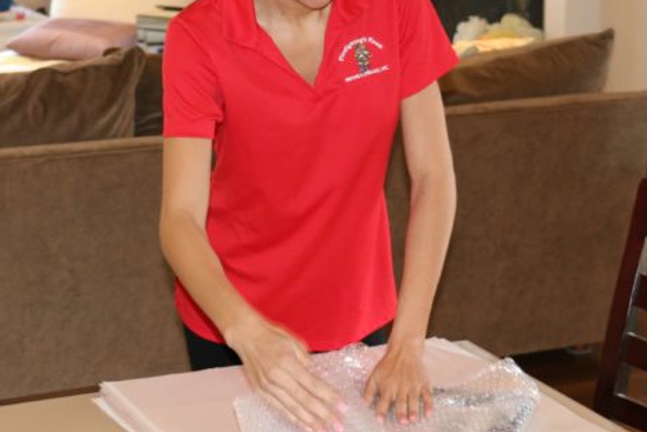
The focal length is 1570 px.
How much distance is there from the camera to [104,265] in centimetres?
346

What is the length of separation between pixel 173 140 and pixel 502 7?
14.2 feet

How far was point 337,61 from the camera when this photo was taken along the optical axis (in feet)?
6.50

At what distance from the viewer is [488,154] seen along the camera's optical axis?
12.3 feet

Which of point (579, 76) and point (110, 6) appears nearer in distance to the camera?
point (579, 76)

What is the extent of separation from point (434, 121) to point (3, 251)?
1545 millimetres

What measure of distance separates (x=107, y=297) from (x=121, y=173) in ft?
0.95

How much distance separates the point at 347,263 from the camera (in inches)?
81.8

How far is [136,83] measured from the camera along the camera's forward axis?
351 centimetres

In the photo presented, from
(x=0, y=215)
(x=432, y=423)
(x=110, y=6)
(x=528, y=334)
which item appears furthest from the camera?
(x=110, y=6)

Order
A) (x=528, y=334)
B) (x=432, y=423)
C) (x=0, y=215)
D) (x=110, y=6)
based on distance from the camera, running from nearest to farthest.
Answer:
(x=432, y=423) < (x=0, y=215) < (x=528, y=334) < (x=110, y=6)

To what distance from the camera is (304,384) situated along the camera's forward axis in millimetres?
1714

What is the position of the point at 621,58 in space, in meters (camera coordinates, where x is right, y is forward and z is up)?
(1.05, 5.54, 0.56)

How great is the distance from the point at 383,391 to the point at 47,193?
5.56 ft

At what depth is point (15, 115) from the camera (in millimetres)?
3366

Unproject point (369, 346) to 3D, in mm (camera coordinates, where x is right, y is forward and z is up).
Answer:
(60, 2093, -173)

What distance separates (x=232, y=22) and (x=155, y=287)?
163cm

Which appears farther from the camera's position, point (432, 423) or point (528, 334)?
point (528, 334)

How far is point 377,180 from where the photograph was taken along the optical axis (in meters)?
2.05

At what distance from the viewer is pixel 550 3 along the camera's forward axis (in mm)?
5587

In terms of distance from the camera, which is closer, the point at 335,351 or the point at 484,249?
the point at 335,351

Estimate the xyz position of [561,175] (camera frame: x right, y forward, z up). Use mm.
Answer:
(585, 3865, 101)

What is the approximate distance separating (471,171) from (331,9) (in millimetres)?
1761
